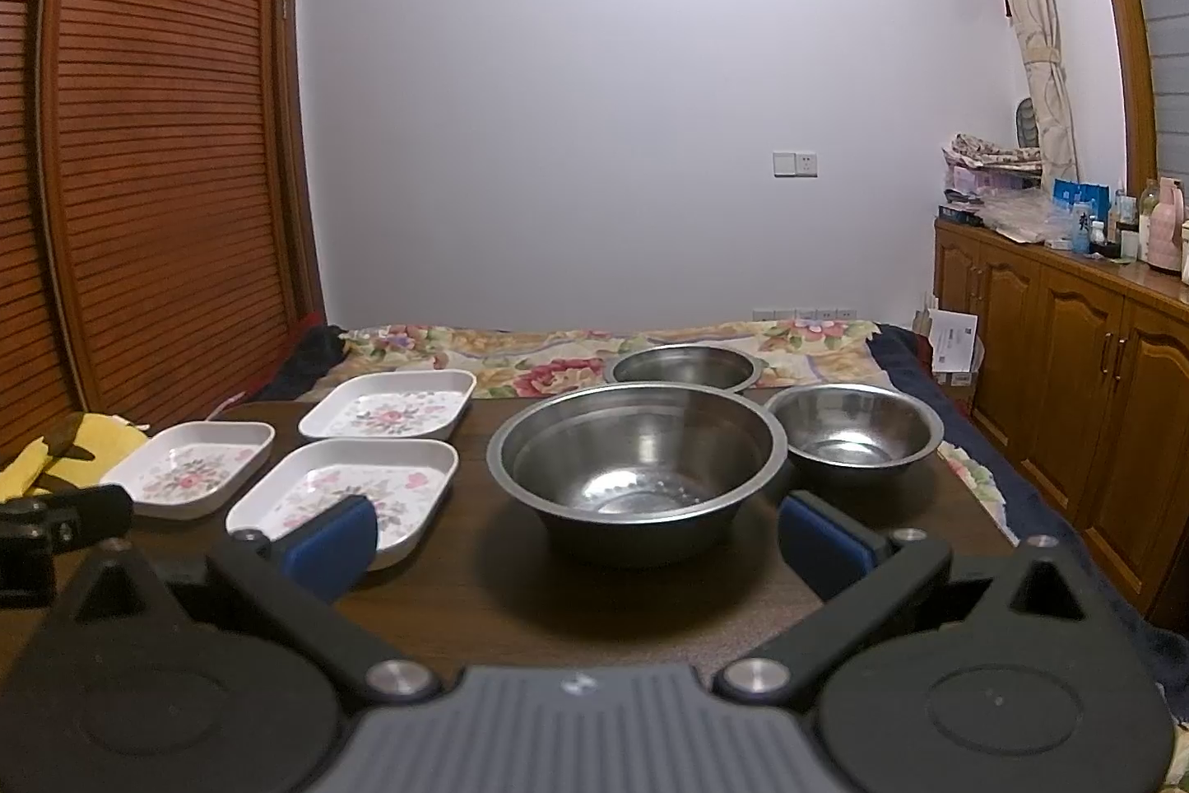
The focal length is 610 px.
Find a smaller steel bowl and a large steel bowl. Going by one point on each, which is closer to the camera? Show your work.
Smaller steel bowl: at (676, 363), depth ≈ 53.9 cm
Large steel bowl: at (635, 475), depth ≈ 41.2 cm
Compare the depths: 41.2 < 53.9
Answer: large steel bowl
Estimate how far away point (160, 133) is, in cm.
92.0
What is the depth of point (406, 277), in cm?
238.1
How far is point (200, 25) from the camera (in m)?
0.976
